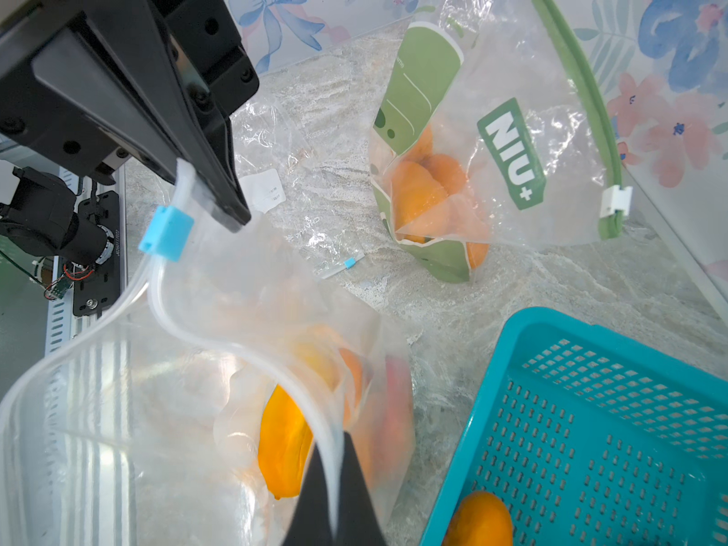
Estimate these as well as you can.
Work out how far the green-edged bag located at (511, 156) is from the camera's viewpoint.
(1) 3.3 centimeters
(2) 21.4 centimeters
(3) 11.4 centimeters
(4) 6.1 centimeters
2

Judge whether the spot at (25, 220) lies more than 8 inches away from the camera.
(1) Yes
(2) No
1

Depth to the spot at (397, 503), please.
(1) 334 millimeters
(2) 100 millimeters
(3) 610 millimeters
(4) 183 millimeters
1

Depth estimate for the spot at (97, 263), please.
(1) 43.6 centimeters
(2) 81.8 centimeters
1

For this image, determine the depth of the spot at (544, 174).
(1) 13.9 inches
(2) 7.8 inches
2

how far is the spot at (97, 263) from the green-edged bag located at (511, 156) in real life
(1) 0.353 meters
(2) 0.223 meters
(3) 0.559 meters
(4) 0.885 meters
3

